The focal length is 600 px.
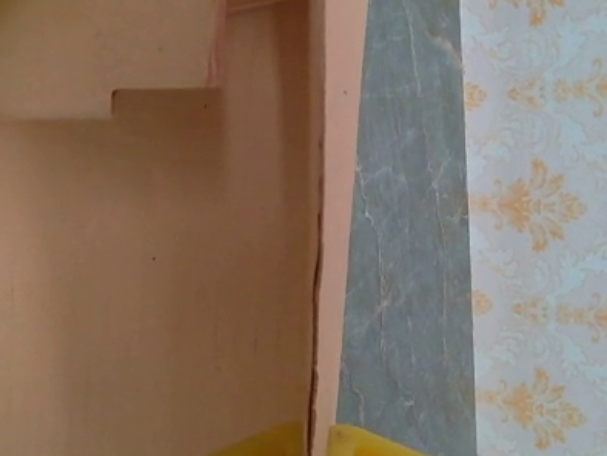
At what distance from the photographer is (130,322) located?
11.1 centimetres

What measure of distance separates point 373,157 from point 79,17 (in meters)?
0.23

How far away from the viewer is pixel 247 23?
96 mm

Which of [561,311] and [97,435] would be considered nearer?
[97,435]

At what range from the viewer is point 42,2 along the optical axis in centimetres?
6.7

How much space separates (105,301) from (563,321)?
1.146 ft

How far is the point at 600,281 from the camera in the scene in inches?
14.53

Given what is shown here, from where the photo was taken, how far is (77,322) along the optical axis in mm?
114

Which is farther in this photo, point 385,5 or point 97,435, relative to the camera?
point 385,5

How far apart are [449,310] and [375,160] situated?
0.413 ft

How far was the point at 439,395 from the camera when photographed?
14.44 inches

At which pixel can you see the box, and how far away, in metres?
(102, 325), 0.113 metres

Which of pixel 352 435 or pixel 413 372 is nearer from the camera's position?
pixel 352 435

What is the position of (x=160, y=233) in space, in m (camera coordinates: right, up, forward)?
(-0.025, -0.001, 0.107)

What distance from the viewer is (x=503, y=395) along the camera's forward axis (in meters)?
0.43

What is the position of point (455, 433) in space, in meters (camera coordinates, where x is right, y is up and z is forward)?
(0.099, -0.134, 0.389)

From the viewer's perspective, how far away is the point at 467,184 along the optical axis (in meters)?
0.38
